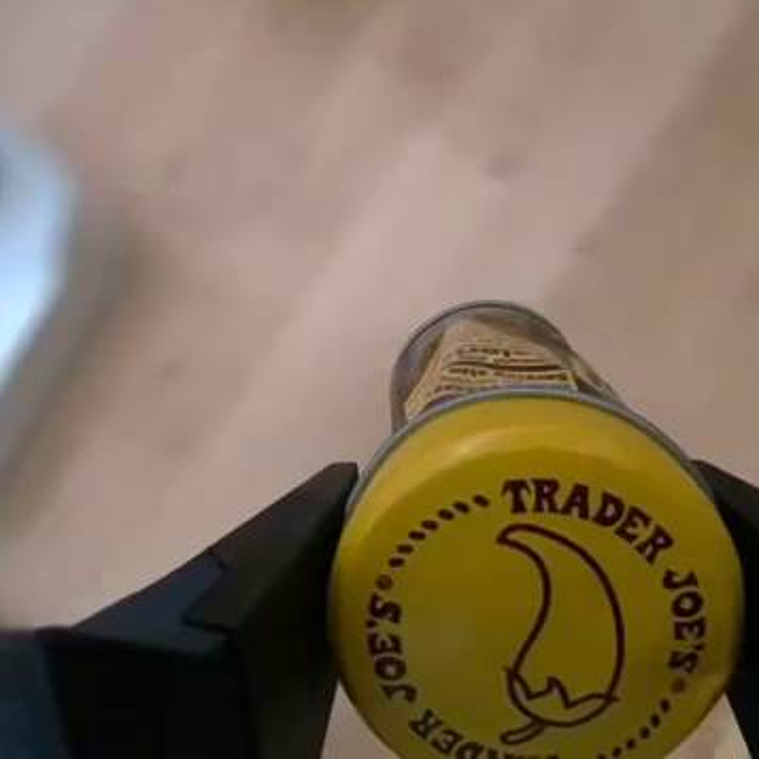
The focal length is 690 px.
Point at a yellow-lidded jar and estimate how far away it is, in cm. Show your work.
Location: (538, 596)
Edges: (345, 531), (723, 531)
Span in the image = 723 - 345 = 378 px
True span ~ 4.1 cm
Depth = focal length * true span / span in the image = 690 * 4.1 / 378 = 7.5 cm
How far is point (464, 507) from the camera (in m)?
0.07
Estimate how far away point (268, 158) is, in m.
0.32
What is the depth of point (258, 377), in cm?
32.0
